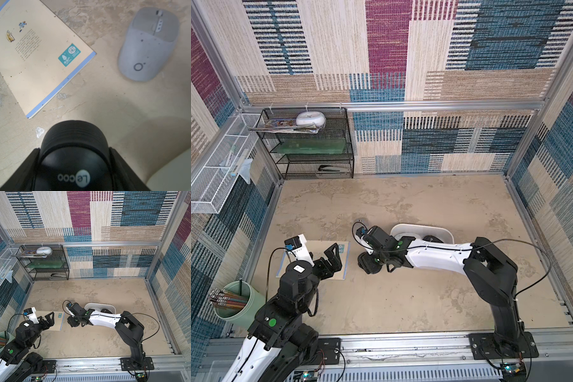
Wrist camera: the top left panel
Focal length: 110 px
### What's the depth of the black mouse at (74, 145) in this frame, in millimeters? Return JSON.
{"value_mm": 72}

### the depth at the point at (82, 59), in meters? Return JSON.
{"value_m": 0.192}

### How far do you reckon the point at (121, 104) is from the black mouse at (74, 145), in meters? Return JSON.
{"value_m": 0.121}

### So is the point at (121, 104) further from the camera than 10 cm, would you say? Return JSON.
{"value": true}

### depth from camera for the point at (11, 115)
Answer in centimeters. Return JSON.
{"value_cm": 18.1}

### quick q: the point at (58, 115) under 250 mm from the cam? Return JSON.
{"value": true}

